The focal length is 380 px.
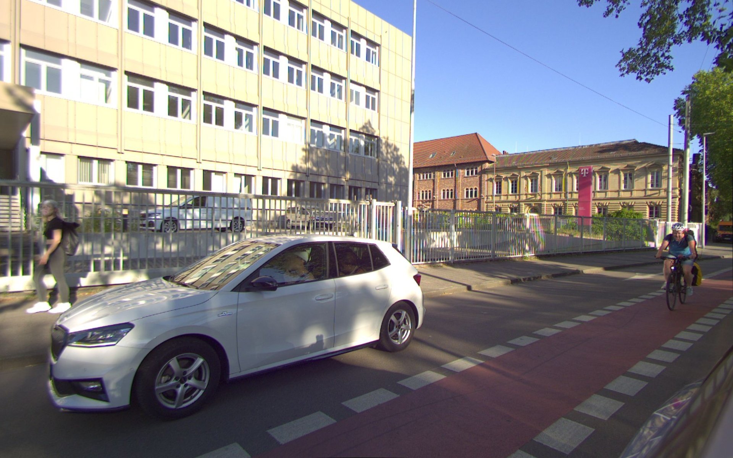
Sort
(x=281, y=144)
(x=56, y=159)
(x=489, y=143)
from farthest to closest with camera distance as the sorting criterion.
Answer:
(x=489, y=143)
(x=281, y=144)
(x=56, y=159)

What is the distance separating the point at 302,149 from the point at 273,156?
2973 millimetres

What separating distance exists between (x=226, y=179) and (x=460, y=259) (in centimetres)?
1989

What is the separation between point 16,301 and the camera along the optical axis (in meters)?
6.31

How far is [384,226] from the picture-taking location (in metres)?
11.8

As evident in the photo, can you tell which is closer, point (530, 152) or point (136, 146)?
point (136, 146)

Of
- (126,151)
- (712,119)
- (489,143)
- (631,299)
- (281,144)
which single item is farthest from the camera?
(489,143)

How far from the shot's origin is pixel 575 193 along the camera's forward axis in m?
52.1

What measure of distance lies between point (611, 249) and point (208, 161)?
25877mm

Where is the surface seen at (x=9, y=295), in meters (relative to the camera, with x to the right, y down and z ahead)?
(-6.03, 1.17, 6.49)

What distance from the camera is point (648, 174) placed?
46430 mm

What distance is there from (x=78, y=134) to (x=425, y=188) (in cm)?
5551

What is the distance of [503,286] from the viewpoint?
9.80 meters

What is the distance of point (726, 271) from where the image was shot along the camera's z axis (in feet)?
44.0

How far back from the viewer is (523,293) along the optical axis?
8766 millimetres

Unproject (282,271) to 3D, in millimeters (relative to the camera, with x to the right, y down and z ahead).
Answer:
(-979, 556, 4676)

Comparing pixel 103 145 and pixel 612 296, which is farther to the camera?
pixel 103 145

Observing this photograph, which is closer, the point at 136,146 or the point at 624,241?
the point at 624,241

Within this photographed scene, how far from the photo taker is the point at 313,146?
33.5m

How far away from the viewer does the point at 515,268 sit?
41.7ft

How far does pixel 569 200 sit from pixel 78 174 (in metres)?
54.6

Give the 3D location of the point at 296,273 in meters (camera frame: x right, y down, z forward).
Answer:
(-0.76, 0.55, 4.41)

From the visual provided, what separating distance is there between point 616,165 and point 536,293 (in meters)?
50.0
